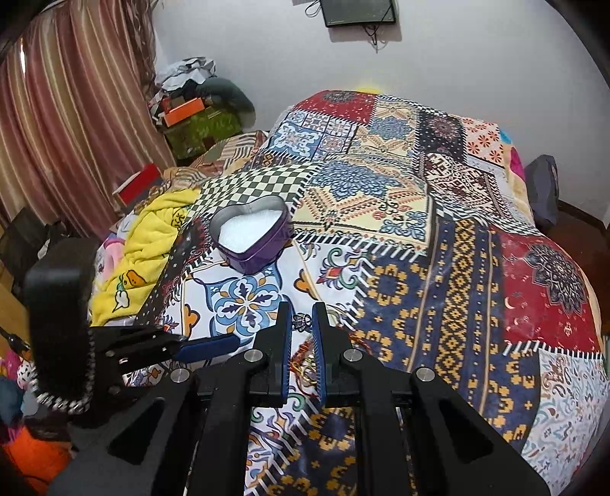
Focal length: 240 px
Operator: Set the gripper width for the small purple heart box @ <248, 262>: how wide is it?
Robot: 87mm
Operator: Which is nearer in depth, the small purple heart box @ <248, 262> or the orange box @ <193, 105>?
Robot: the small purple heart box
